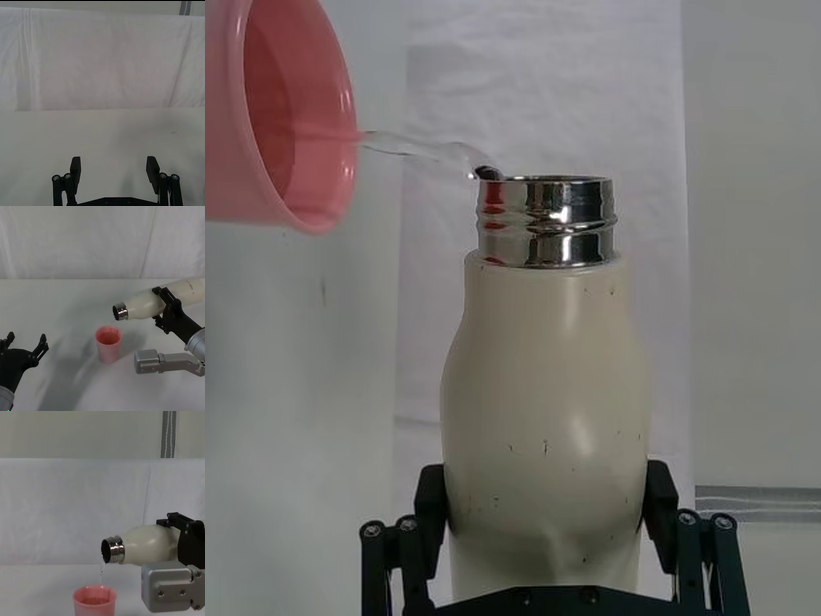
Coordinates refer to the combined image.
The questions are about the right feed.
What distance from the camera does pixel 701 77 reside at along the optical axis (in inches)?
31.36

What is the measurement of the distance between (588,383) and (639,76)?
54.9 cm

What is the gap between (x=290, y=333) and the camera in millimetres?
298

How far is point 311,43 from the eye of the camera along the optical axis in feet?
0.50

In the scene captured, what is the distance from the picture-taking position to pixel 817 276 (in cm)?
75.5

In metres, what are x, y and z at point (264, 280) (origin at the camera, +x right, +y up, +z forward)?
(-0.132, 0.015, 0.271)

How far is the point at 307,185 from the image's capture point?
0.539 feet

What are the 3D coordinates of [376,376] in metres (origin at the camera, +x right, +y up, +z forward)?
(-0.119, -0.060, 0.444)

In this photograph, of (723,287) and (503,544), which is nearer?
(503,544)

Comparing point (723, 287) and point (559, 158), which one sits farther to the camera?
point (723, 287)

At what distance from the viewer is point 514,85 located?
1.918ft

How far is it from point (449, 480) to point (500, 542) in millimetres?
23

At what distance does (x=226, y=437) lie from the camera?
237 mm

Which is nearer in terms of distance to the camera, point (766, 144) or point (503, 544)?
point (503, 544)

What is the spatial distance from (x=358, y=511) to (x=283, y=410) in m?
0.15

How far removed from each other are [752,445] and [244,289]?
720mm

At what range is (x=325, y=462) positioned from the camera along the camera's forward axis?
1.126ft
